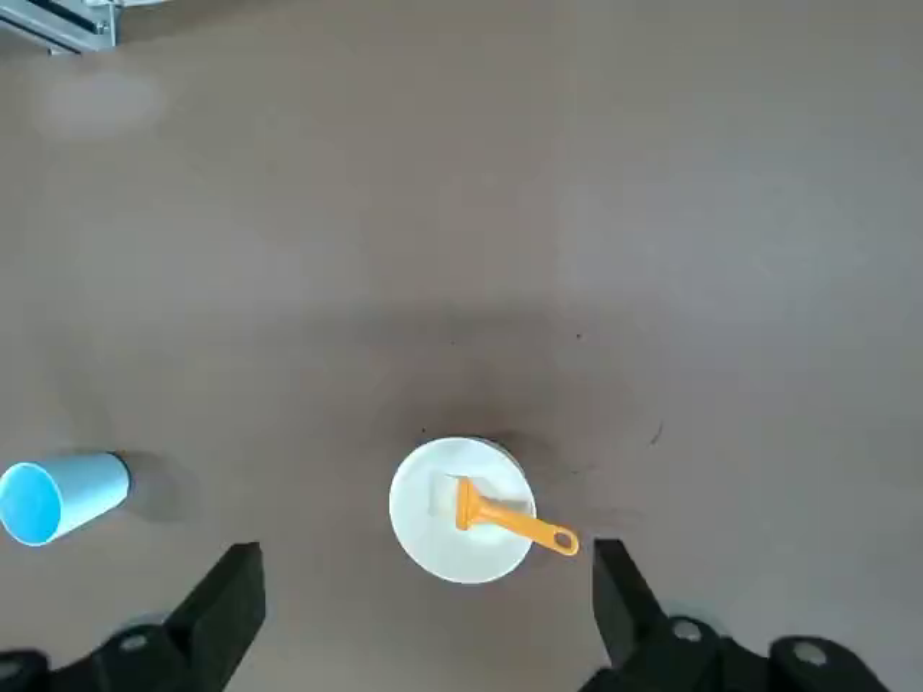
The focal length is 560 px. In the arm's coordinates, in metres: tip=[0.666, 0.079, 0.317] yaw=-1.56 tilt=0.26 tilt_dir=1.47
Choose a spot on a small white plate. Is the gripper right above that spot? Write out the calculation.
Small white plate: at (482, 554)
Where the gripper would land: (552, 382)
Gap right in the image ≈ -0.055 m
Gap up in the image ≈ -0.140 m
Image right, in the arm's axes = (cos(yaw), sin(yaw)) = (cos(-1.56), sin(-1.56)) = (0.011, -1.000)
Image up, in the arm's axes = (-sin(yaw), cos(yaw)) = (1.000, 0.011)
Move = gap right × image right + gap up × image up = -0.055 × (0.011, -1.000) + (-0.140) × (1.000, 0.011) = (-0.141, 0.053) m
Goal = tip + move = (0.666, 0.079) + (-0.141, 0.053) = (0.525, 0.132) m
Length of the move = √((-0.141)² + 0.053²) = 0.151 m
Lined up (within 0.02 m)? 0.151 ≥ 0.02, so no
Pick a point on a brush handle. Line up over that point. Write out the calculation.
Brush handle: at (540, 529)
Where the gripper would land: (552, 382)
Gap right in the image ≈ -0.004 m
Gap up in the image ≈ -0.105 m
Image right, in the arm's axes = (cos(yaw), sin(yaw)) = (cos(-1.56), sin(-1.56)) = (0.011, -1.000)
Image up, in the arm's axes = (-sin(yaw), cos(yaw)) = (1.000, 0.011)
Move = gap right × image right + gap up × image up = -0.004 × (0.011, -1.000) + (-0.105) × (1.000, 0.011) = (-0.105, 0.003) m
Goal = tip + move = (0.666, 0.079) + (-0.105, 0.003) = (0.561, 0.082) m
Length of the move = √((-0.105)² + 0.003²) = 0.105 m
Lined up before the move (within 0.02 m)? 0.105 ≥ 0.02, so no
